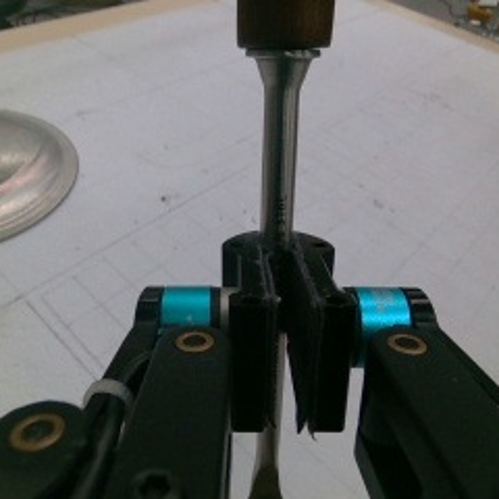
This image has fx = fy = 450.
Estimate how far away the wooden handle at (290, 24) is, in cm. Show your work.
Physical size ≈ 1.8 cm
Endpoints: (238, 24), (331, 24)
Size in the image = 331 − 238 = 93 px
Distance = focal length × physical size / size in the image = 450 × 1.8 / 93 = 8.7 cm
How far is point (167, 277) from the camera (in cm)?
24.8
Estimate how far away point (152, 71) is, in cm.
41.0
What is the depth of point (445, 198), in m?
0.328
